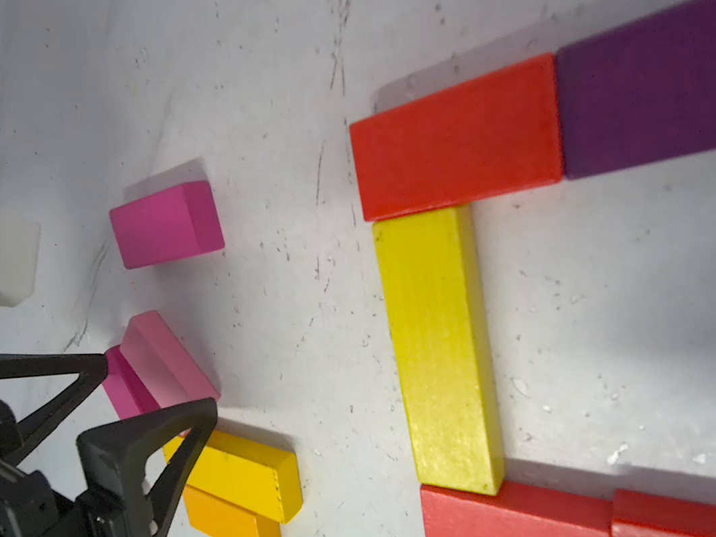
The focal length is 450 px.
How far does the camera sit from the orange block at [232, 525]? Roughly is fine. 0.25 metres
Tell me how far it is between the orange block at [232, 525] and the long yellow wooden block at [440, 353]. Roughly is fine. 0.16 metres
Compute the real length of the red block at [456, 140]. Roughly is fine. 0.06 metres
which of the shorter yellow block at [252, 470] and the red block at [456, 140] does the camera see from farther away the shorter yellow block
